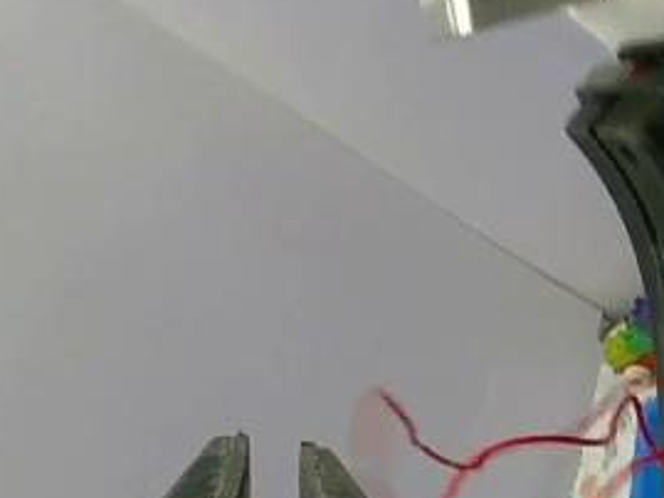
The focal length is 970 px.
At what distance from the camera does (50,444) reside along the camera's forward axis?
0.804 meters

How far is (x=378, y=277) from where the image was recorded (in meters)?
1.046

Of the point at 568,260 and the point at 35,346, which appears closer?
the point at 35,346

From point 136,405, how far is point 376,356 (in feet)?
0.870

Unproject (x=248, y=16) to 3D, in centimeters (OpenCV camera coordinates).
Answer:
(-8.6, -23.5, 100.8)

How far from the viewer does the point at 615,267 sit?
3.642 ft

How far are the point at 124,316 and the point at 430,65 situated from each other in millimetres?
388

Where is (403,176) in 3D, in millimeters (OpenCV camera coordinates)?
(79, -80, 1111)

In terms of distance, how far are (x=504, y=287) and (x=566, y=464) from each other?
21.2 cm

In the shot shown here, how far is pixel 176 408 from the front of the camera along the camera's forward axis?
87.3cm

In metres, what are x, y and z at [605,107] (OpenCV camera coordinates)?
(0.072, -0.037, 0.264)

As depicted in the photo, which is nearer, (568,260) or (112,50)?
(112,50)

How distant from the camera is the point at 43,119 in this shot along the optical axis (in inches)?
37.10

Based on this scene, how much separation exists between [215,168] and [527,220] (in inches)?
13.88

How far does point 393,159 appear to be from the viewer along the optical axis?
43.08 inches

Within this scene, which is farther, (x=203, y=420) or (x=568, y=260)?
(x=568, y=260)

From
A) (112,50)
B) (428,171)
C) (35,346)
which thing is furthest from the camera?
(428,171)

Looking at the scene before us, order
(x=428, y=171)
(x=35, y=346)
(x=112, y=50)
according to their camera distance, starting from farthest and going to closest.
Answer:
1. (x=428, y=171)
2. (x=112, y=50)
3. (x=35, y=346)

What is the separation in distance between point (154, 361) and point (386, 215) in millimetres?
332

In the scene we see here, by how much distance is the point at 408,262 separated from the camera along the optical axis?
42.24 inches

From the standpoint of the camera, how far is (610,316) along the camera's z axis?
3.850 feet

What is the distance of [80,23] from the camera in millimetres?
1012

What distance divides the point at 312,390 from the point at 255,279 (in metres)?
0.125
